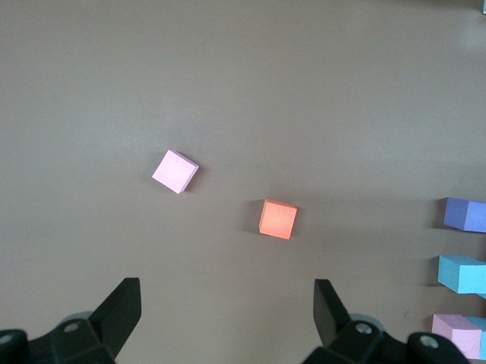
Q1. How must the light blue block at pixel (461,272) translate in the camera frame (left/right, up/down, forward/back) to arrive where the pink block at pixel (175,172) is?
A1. Left by 56.5 cm, then up by 19.9 cm, then back by 1.8 cm.

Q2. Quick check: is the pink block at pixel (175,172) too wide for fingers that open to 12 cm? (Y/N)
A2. N.

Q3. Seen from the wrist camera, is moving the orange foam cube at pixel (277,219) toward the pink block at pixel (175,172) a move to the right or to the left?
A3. Left.

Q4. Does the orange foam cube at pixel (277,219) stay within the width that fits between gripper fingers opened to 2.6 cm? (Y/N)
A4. N.

